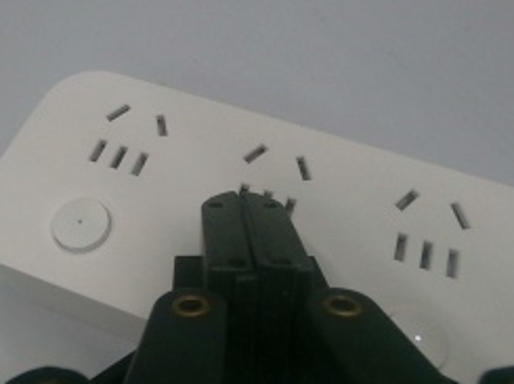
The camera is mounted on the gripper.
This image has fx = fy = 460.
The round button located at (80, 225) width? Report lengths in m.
roughly 0.015m

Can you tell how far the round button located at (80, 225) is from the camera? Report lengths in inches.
It's roughly 4.6in from the lens.

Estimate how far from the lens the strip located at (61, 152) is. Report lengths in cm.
Estimated at 12.8cm.

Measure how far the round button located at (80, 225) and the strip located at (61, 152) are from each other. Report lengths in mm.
Around 25mm.

